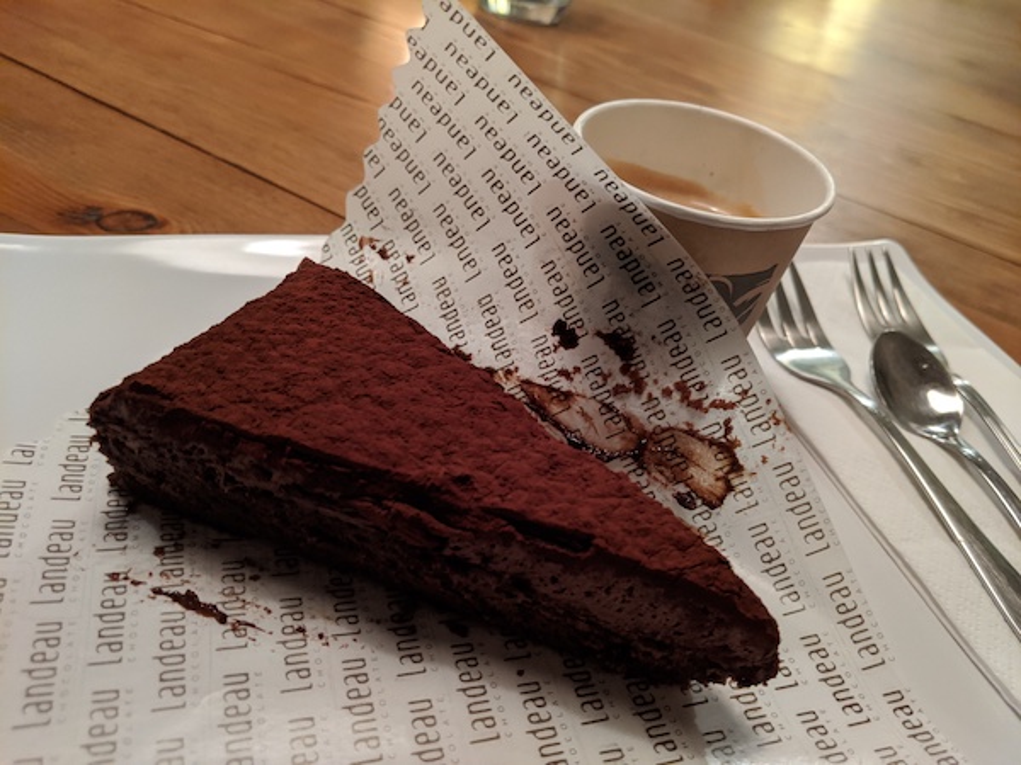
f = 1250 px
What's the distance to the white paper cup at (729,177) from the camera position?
301 mm
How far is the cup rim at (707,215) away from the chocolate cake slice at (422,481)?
83 mm
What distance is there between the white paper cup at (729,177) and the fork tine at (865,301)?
60 mm
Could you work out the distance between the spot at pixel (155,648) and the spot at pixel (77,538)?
30 mm
